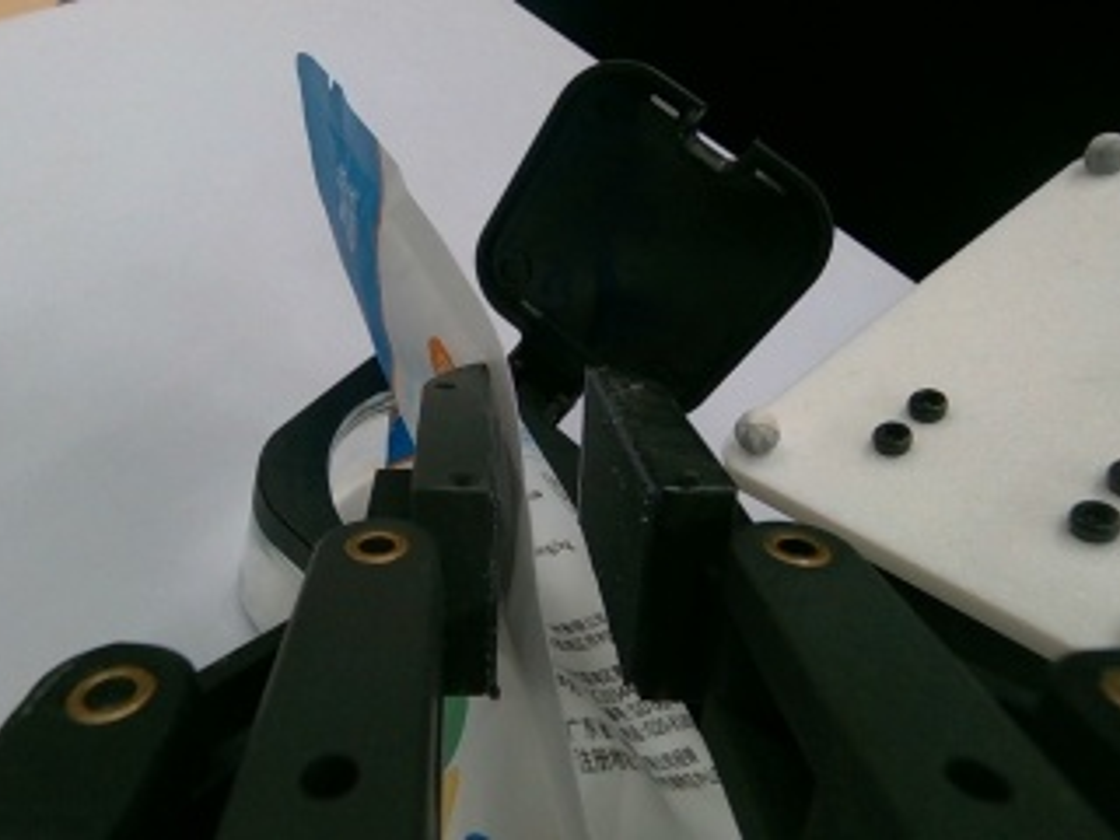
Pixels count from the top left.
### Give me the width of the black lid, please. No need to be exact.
7 cm wide.

